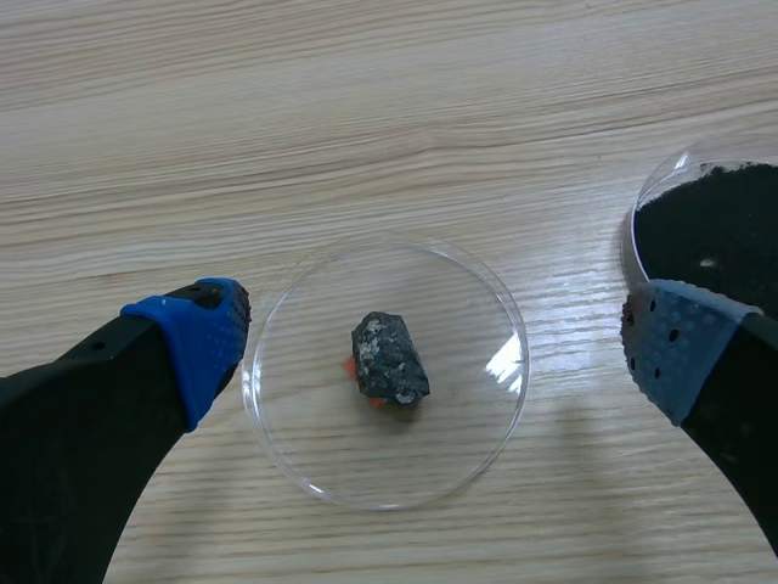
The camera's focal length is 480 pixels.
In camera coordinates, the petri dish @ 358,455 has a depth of 147 millimeters.
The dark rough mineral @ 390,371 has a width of 19 millimeters.
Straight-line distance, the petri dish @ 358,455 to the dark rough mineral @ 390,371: 30 millimeters.
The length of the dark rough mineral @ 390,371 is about 29 millimeters.
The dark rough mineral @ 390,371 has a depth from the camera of 140 millimeters.
